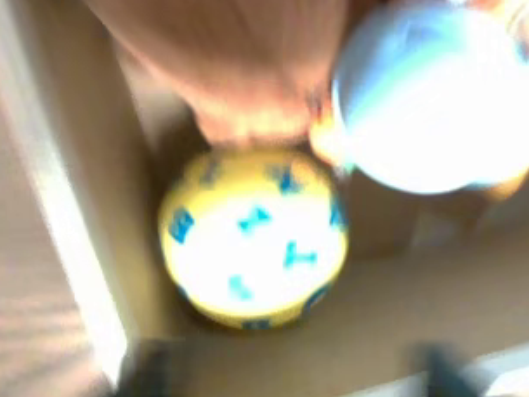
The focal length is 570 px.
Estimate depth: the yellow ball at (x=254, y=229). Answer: 17.7cm.
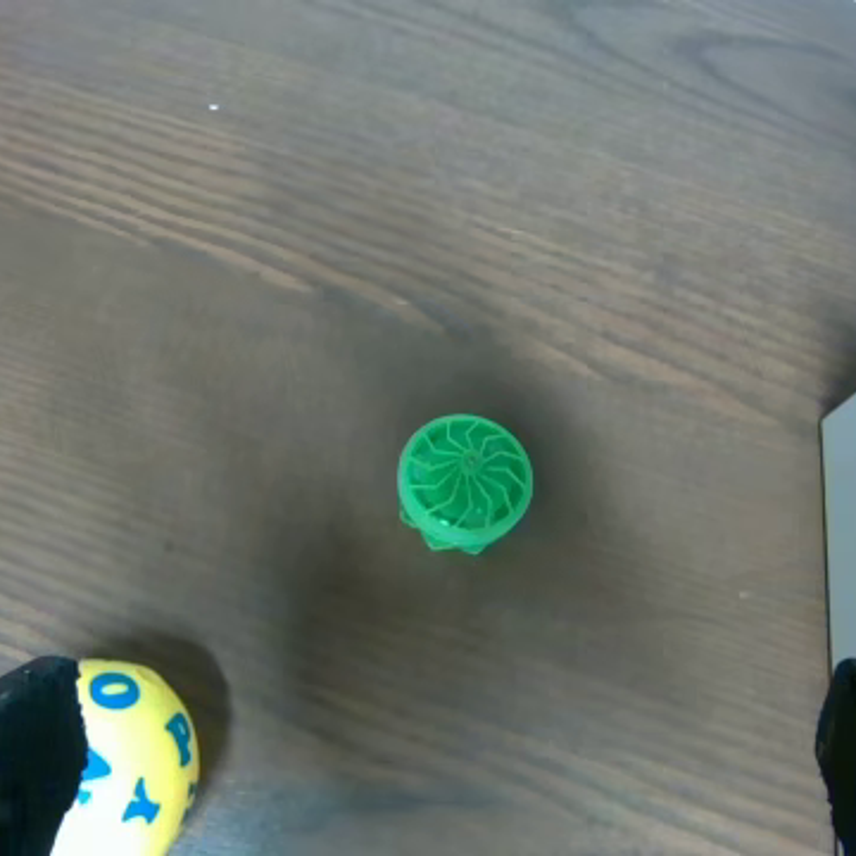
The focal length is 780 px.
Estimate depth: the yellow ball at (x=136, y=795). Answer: 20.6cm.
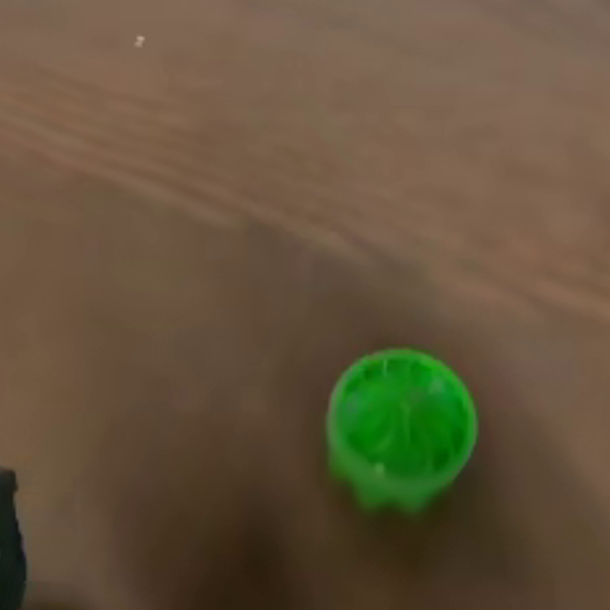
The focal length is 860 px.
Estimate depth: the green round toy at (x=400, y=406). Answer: 29.6cm.
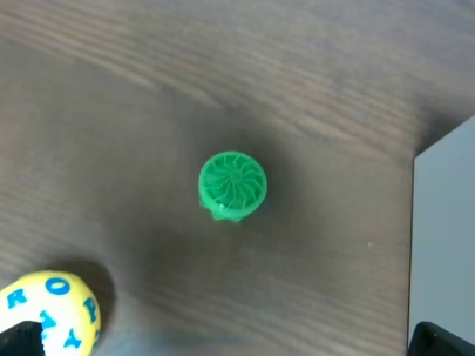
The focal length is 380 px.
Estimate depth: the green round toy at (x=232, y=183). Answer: 28.6cm.
